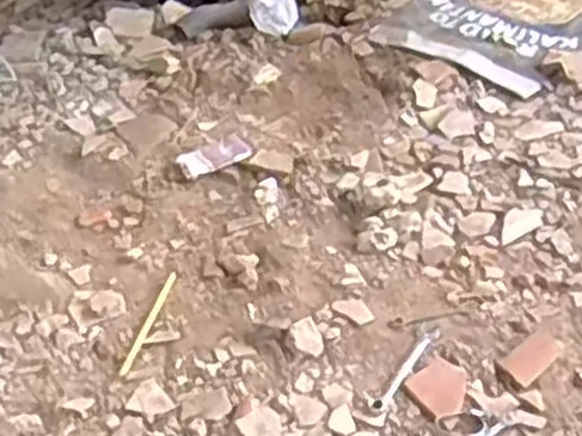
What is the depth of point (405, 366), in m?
1.17
